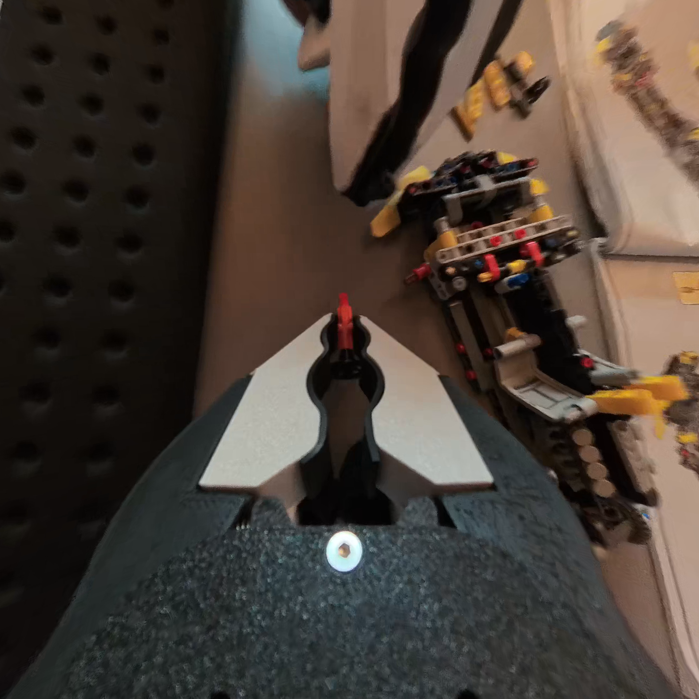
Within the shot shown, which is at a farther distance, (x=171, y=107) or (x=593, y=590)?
(x=171, y=107)

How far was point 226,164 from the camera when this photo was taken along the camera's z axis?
0.163 meters

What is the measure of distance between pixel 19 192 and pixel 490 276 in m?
0.217

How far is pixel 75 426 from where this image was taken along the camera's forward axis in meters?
0.114

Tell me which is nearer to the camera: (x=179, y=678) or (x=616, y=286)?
(x=179, y=678)

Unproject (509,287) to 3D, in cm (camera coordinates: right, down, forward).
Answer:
(8.4, -3.2, 15.4)

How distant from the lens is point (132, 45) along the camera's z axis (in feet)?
0.461

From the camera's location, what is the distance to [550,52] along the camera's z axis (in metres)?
0.221

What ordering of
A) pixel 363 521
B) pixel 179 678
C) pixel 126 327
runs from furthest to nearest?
pixel 363 521, pixel 126 327, pixel 179 678

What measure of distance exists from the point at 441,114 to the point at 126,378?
15.7 centimetres

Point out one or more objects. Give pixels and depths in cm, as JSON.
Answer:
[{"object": "instruction booklet", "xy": [643, 151], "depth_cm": 21.0}, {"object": "red axle", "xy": [344, 325], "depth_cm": 14.3}]

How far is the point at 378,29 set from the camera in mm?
76

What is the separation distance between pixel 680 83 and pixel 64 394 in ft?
1.519

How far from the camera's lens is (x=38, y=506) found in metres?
0.108

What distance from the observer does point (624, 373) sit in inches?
4.78

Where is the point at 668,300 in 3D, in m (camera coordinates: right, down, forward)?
(0.218, -0.034, 0.200)

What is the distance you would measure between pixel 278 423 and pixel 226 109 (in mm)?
184

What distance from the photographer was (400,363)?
3.95 inches
